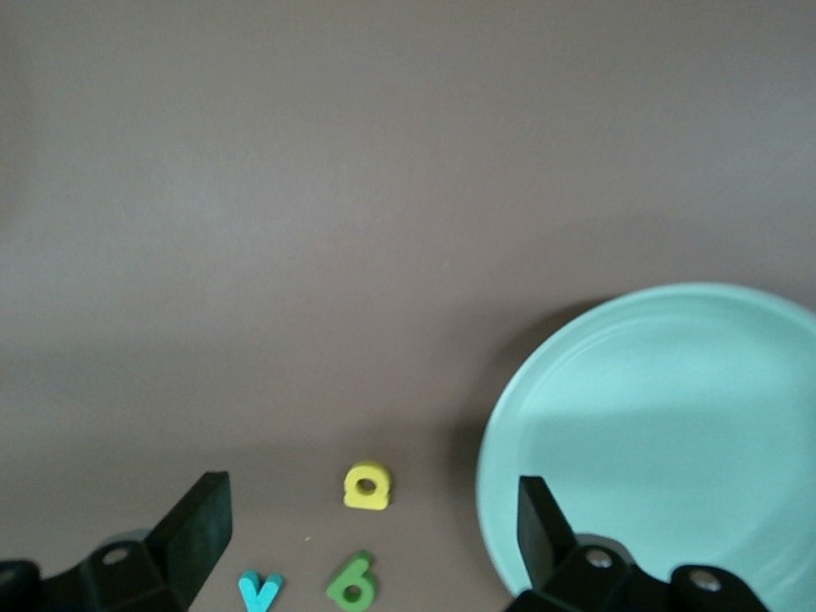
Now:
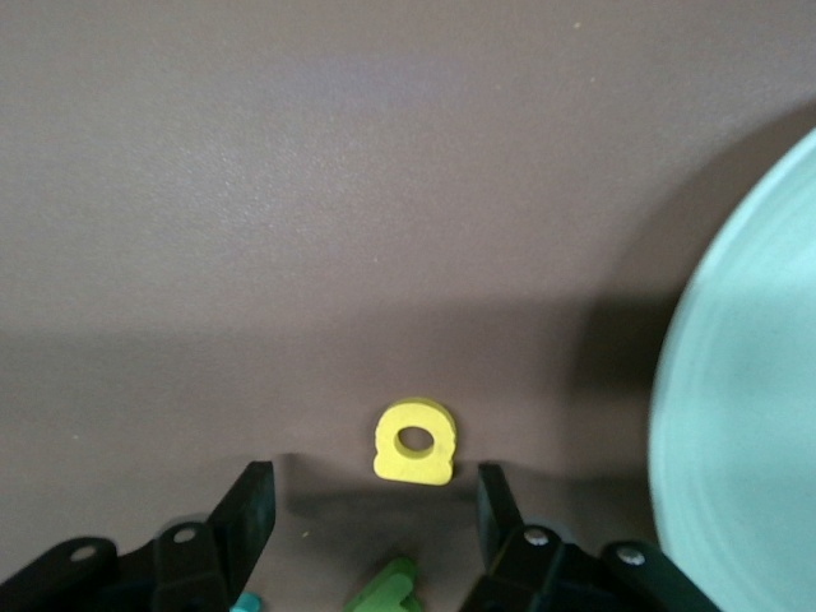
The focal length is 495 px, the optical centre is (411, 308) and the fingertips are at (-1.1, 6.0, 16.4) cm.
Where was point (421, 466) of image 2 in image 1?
[370, 500]
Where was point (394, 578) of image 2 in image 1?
[358, 561]
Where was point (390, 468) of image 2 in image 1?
[353, 501]
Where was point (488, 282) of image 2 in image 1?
[403, 401]
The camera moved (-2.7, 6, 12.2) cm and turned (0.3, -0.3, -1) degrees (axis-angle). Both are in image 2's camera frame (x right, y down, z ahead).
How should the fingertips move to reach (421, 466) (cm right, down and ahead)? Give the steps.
Same point in image 1: (370, 500)
Lens distortion: small
With the camera's turn undone = (370, 500) rotated by (-0.3, 0.3, 1) degrees = (369, 502)
Parallax in x = 369 - 421 = -52 px
Pixels from centre = 369 - 411 = -42 px
Depth = (focal length × move right - pixels from centre × move ahead) / parallax = (495 × (-2.7) - (-42) × 12.2) / (-52) = (-1336.5 - (-512.4)) / (-52) = -824.1 / (-52) = 15.8 cm
Right of the camera = (x - centre x) × depth / focal length = (421 - 411) × 15.8 / 495 = 0.3 cm
Down from the camera = (y - centre y) × depth / focal length = (466 - 308) × 15.8 / 495 = 5.0 cm
From the fingertips = (right, down, depth) - fingertips = (0.3, 5.0, 15.8) - (-1.1, 6.0, 16.4) = (1.4, -1.0, -0.6) cm
If I closed now, would that point be between the fingertips? yes
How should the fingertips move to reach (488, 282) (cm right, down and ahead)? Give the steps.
Same point in image 1: (403, 401)
Lens distortion: small
With the camera's turn undone = (403, 401) rotated by (-0.3, 0.3, 1) degrees = (404, 404)
Parallax in y = 404 - 282 = 122 px
Pixels from centre = 404 - 308 = 96 px
Depth = (focal length × move down - pixels from centre × move ahead) / parallax = (495 × 6 - 96 × 12.2) / 122 = (2970 - 1171.2) / 122 = 1798.8 / 122 = 14.7 cm
Right of the camera = (x - centre x) × depth / focal length = (488 - 411) × 14.7 / 495 = 2.3 cm
Down from the camera = (y - centre y) × depth / focal length = (282 - 308) × 14.7 / 495 = -0.8 cm
From the fingertips = (right, down, depth) - fingertips = (2.3, -0.8, 14.7) - (-1.1, 6.0, 16.4) = (3.4, -6.8, -1.7) cm
If I closed now, would that point be between the fingertips? no
